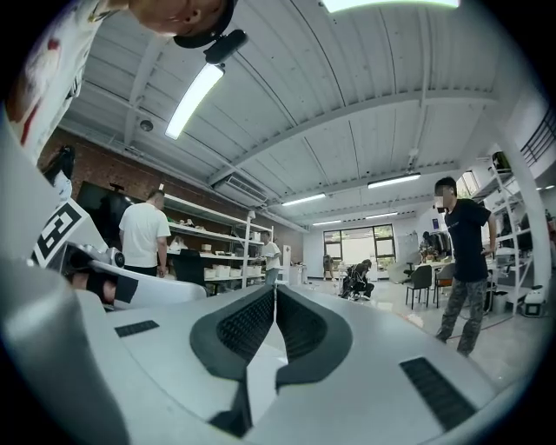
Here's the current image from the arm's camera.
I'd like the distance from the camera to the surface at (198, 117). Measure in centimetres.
About 153.1 centimetres.

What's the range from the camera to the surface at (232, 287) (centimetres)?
About 307.1 centimetres.

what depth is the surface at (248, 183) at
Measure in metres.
About 3.164 metres.

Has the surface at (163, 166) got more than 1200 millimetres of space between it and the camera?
Yes.

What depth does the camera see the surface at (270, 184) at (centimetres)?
About 337.5 centimetres.

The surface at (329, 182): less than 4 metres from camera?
Yes.

